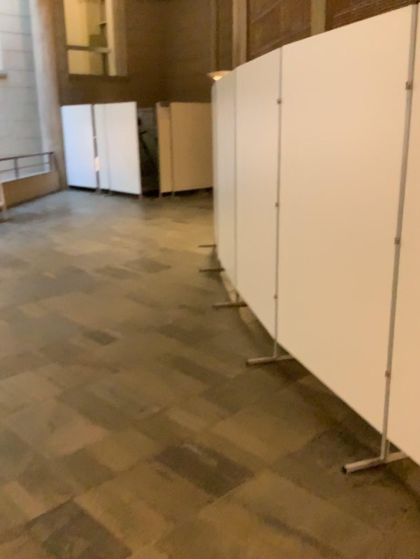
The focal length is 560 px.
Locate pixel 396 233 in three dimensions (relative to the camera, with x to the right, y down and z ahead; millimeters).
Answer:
(756, -188, 2254)

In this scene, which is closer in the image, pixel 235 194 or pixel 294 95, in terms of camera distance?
pixel 294 95

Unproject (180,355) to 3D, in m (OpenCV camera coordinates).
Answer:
(-0.20, 0.52, 3.80)

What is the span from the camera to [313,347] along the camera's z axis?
317 cm

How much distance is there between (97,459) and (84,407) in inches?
21.0

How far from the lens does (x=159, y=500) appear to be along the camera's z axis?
7.66 feet

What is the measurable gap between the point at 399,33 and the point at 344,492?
1.88 metres

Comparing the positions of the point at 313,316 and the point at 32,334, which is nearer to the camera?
the point at 313,316

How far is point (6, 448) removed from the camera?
274 centimetres

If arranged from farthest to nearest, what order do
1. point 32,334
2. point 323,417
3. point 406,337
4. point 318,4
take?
point 32,334
point 318,4
point 323,417
point 406,337

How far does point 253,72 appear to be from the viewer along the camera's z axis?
379 centimetres

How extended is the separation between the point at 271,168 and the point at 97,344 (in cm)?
174

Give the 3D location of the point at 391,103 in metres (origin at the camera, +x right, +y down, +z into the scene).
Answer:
(0.73, -0.71, 2.23)

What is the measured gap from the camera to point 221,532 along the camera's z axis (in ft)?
7.03

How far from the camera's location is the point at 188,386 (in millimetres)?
3348

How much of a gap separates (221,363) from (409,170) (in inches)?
75.9

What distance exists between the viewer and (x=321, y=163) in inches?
112

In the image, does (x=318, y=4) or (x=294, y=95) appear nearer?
(x=294, y=95)

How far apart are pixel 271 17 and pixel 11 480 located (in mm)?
3649

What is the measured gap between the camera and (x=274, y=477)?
2.46 m

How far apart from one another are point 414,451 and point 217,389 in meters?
1.30

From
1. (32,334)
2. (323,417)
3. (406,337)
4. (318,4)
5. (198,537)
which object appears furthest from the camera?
(32,334)

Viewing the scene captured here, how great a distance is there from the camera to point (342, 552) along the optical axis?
2.03 metres
